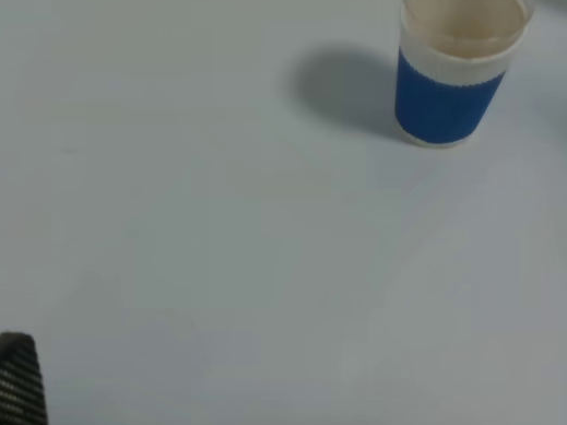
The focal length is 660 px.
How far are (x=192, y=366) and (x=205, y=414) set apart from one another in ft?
0.088

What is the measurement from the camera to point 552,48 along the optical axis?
492 mm

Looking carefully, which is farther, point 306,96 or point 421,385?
point 306,96

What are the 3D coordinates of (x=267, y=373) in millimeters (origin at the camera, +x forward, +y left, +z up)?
(336, 8, -81)

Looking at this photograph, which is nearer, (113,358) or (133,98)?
(113,358)

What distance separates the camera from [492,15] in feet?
1.258

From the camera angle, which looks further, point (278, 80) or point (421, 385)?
point (278, 80)

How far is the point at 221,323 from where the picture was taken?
354 mm

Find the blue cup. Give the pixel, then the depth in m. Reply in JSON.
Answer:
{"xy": [455, 57], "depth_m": 0.364}

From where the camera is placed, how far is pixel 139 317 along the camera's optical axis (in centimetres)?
35.6

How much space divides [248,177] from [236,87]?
0.082 metres

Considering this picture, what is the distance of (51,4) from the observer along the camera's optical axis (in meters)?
0.518

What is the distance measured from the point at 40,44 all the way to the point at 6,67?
1.25 inches

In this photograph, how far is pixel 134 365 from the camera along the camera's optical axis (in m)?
0.338

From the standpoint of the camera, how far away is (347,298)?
364mm

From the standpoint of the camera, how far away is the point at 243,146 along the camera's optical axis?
0.436 meters

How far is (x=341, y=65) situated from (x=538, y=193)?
0.533ft

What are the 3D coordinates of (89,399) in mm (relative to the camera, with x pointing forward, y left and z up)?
(326, 96, -92)
